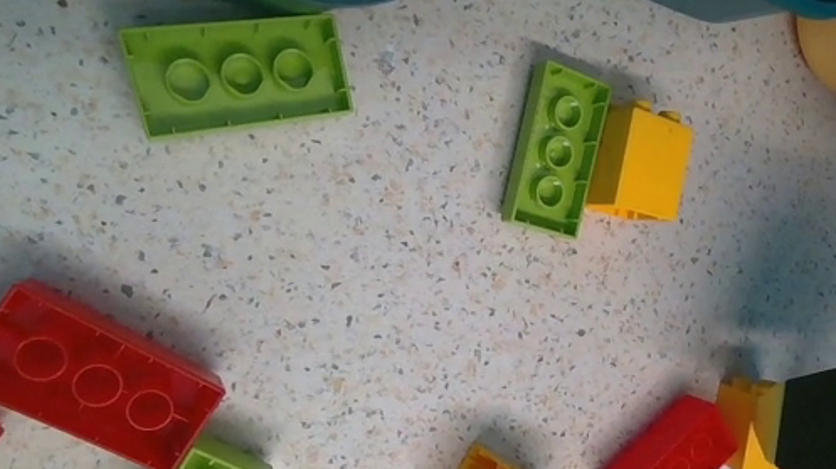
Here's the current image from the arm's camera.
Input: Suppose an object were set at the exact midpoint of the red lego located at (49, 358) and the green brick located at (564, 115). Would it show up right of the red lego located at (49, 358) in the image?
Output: Yes
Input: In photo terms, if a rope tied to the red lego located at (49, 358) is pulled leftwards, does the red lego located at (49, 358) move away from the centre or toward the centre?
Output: Away from the centre
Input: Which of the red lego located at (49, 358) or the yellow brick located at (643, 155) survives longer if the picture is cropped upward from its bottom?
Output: The yellow brick
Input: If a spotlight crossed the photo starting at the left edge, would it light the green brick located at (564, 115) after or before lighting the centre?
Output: After
